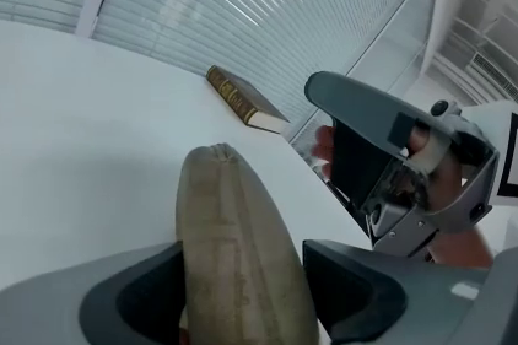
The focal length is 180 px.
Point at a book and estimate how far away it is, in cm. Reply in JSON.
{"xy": [249, 104], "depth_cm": 40.5}
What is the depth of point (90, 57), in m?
0.24
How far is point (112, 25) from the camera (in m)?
0.30
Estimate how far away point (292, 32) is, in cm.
57.5
